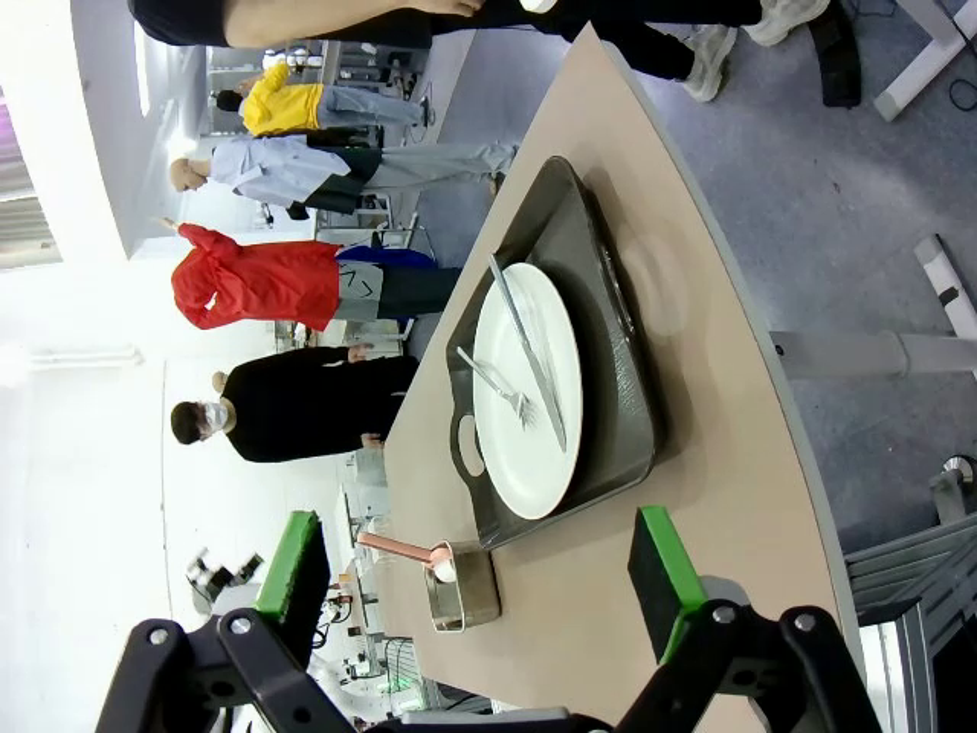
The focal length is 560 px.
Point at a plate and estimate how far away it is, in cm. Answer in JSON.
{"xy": [530, 472], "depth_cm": 56.0}
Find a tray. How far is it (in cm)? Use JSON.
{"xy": [557, 235], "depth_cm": 50.5}
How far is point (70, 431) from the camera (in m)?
3.604
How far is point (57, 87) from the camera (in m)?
2.328
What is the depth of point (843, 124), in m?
0.988
